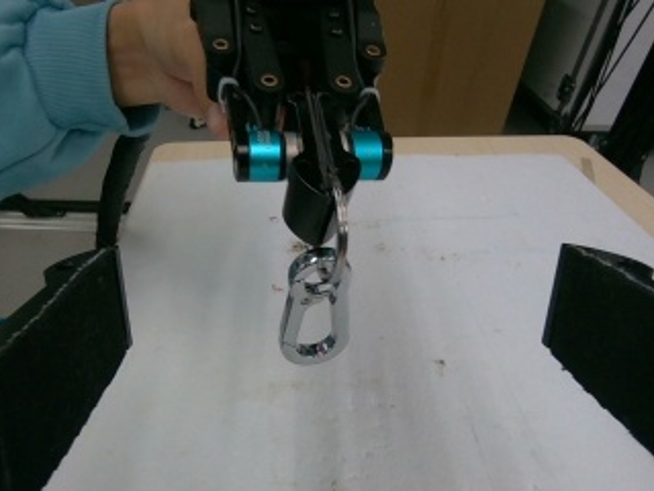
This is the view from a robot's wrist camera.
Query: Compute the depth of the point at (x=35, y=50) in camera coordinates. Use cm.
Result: Its depth is about 24.3 centimetres.
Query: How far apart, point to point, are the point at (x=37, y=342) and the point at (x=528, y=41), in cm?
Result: That's roughly 208.8 centimetres.
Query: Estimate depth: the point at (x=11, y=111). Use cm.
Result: Around 24.8 centimetres.
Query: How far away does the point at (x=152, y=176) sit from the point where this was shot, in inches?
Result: Its depth is about 19.2 inches.
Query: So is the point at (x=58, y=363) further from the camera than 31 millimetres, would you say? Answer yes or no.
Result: Yes.
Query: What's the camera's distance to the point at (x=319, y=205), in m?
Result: The point at (x=319, y=205) sits about 0.120 metres away.
